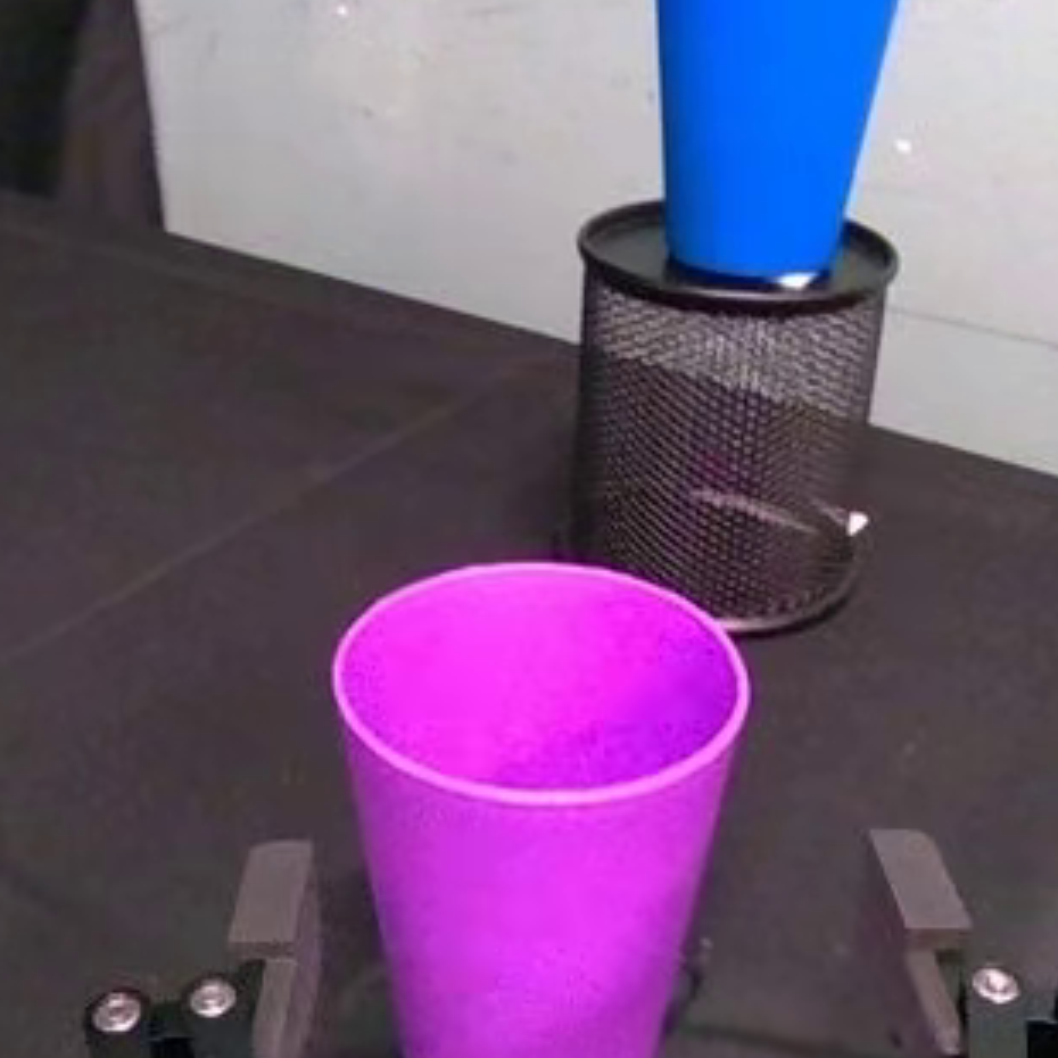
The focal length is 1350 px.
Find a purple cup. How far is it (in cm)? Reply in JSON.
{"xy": [544, 718], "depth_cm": 24.3}
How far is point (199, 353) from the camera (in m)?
0.54
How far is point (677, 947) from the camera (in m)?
0.21
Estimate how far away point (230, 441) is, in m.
0.47
